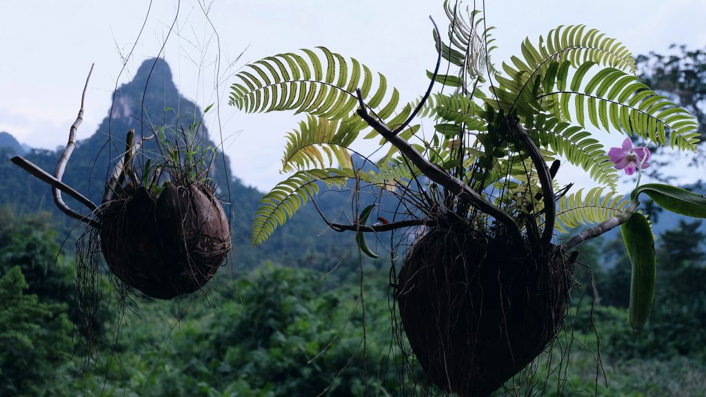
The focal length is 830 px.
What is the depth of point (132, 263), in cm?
114.4
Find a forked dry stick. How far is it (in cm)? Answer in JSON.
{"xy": [61, 169], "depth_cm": 120.9}
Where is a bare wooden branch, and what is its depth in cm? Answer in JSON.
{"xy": [438, 172], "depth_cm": 89.7}
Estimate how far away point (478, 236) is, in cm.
99.8
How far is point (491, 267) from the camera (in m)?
0.98
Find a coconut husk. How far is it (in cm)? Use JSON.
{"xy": [479, 307], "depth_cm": 96.1}
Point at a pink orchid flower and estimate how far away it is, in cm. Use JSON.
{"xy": [629, 157], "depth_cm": 111.2}
